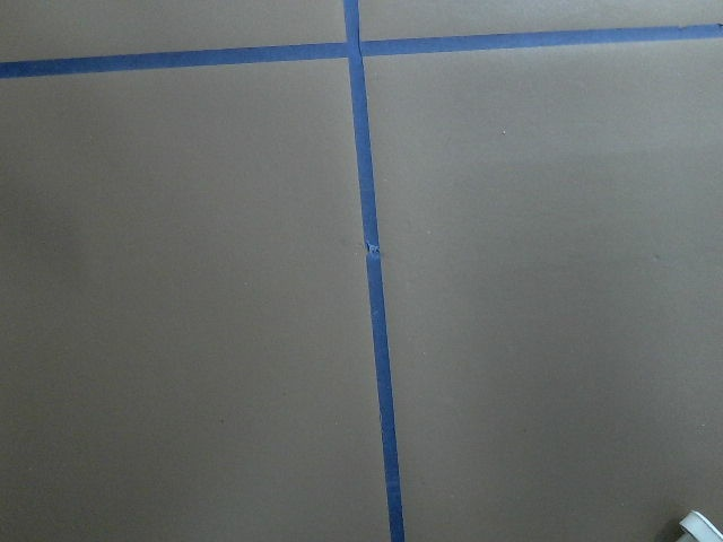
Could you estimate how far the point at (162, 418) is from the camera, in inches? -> 13.6
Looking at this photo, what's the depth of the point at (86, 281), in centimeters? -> 33.6
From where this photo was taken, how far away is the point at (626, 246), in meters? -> 0.370
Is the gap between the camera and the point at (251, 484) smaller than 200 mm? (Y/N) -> N
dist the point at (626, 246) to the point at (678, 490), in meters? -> 0.186
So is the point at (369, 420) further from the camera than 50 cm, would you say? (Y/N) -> N
